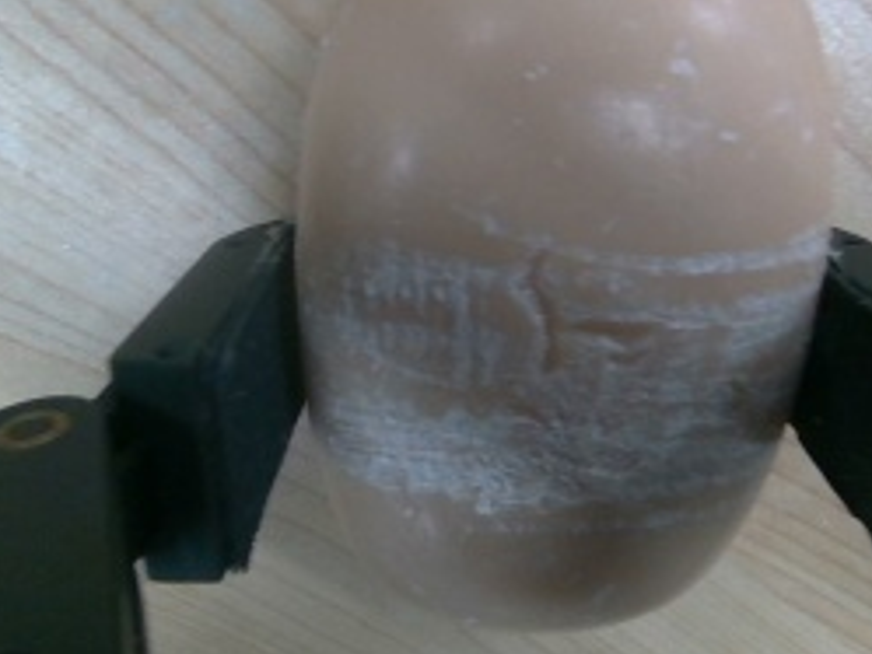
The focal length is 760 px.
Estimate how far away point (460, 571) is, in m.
0.079
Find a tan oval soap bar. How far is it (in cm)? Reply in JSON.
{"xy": [562, 204], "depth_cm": 6.4}
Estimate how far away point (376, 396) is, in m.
0.073
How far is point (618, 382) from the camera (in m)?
0.070
